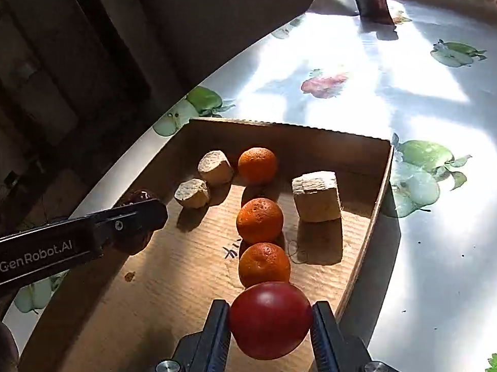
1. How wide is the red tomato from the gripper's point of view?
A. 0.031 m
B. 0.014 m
A
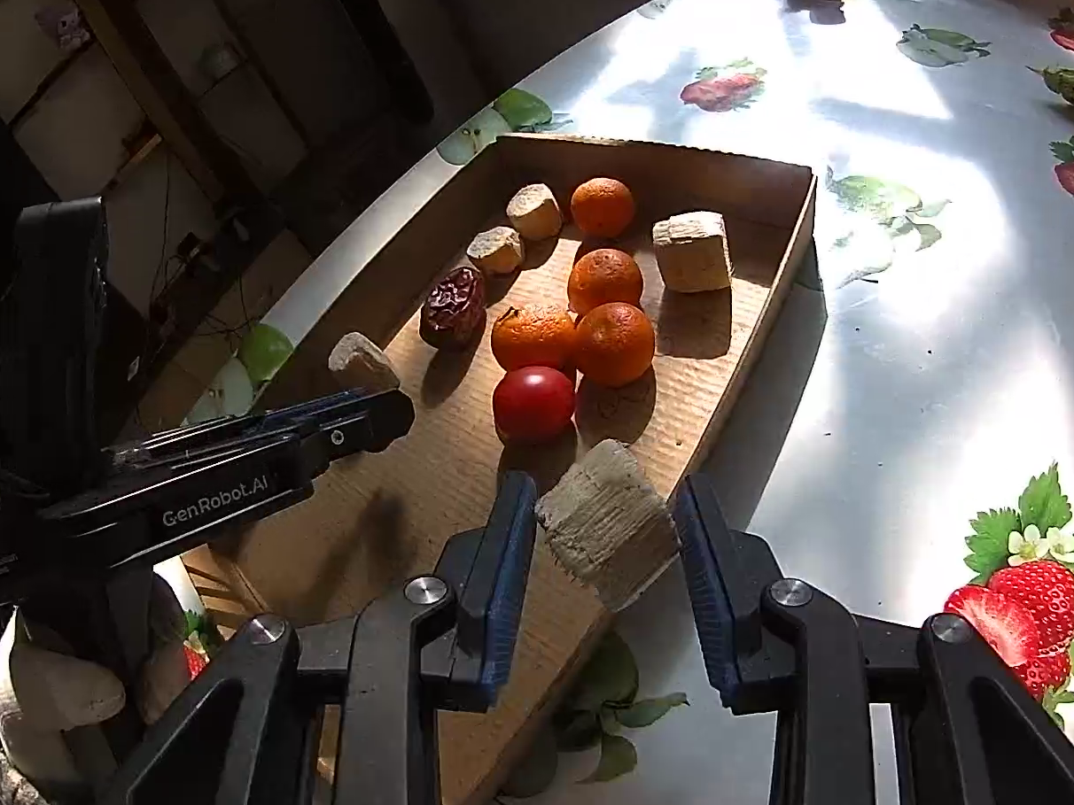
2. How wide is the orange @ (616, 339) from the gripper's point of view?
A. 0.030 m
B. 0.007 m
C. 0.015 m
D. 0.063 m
A
